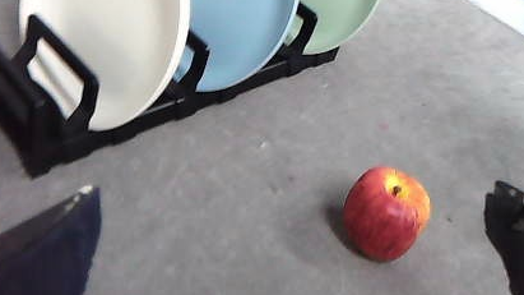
sideways move needed to align with the red-and-yellow apple? Tell me briefly. About 7.4 cm right.
What's the fingertip-to-target distance if the target is the black plate rack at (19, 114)? Tell me briefly. About 39.9 cm.
Must the end effector translate rightward to align with the yellow plate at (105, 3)? Yes or no? No.
Teleop check — nudging the hand 69 cm forward, would it still be short of the red-and-yellow apple? Yes or no? No.
